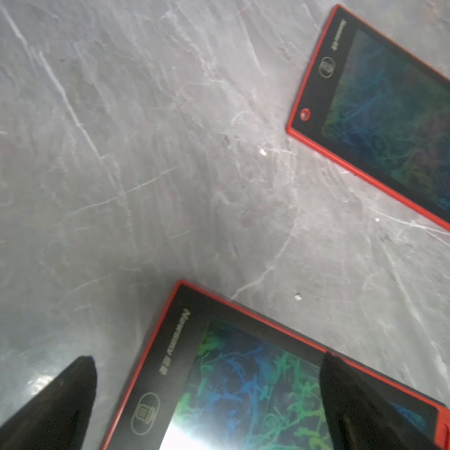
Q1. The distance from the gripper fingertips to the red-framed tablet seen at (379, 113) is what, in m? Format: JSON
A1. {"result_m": 0.242}

